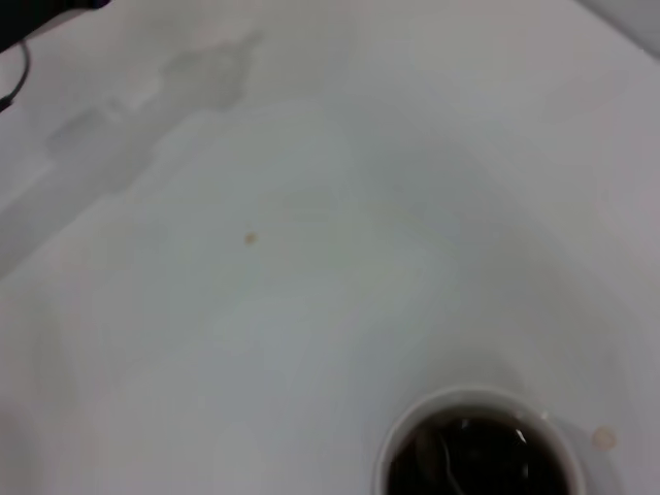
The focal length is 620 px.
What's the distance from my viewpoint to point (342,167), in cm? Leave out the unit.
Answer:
44.9
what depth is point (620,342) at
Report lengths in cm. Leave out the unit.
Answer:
34.6
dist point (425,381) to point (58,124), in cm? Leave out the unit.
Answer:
37.7
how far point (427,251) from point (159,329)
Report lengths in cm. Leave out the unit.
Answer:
17.9
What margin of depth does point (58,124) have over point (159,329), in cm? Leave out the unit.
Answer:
12.5
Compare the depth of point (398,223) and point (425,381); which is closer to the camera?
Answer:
point (425,381)
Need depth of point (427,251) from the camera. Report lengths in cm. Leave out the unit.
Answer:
39.9
